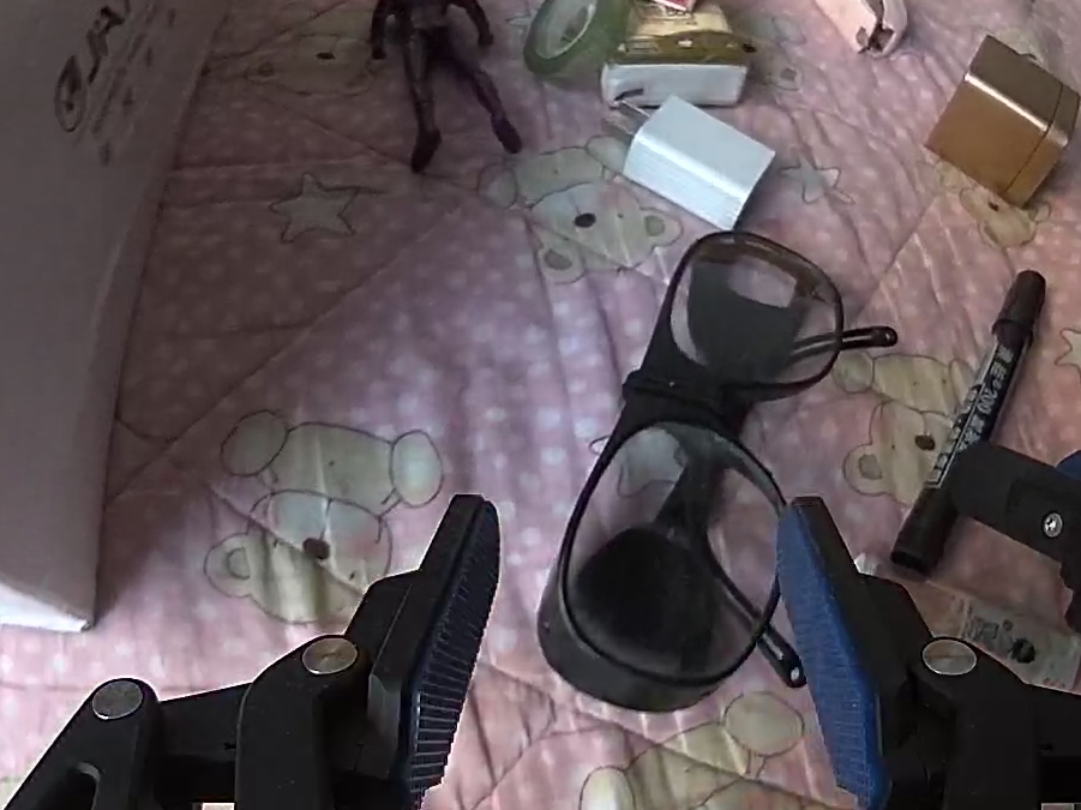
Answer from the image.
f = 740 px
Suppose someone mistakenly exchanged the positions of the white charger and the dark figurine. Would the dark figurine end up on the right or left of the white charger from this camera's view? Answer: Right.
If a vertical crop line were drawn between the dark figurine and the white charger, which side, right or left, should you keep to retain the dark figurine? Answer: Left.
